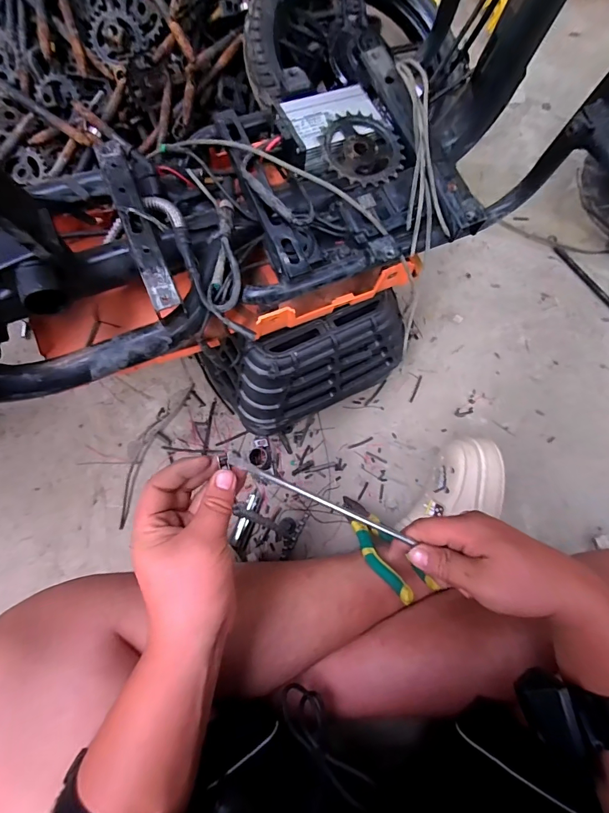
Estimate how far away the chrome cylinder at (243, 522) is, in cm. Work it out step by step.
Opposite edges: (257, 491), (235, 552)
True size ≈ 9.6 cm
Size in the image = √((257 − 235)² + (552 − 491)²) = 65 px
Focal length ≈ 400 px
Depth = focal length × true size ÷ size in the image = 400 × 9.6 ÷ 65 = 59.1 cm
